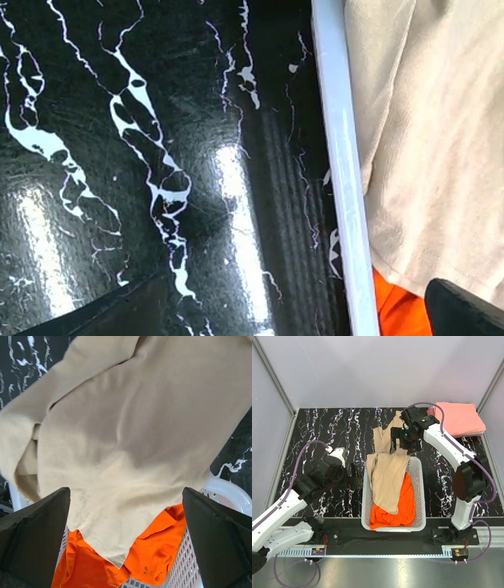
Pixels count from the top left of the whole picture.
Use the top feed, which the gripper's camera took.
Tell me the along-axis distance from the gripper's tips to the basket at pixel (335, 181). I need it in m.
0.072 m.
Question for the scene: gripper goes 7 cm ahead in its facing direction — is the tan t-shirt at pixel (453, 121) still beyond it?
Yes.
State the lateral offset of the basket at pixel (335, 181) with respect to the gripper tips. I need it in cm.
Right by 1.7 cm.
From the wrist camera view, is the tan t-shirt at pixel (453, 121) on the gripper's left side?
No.
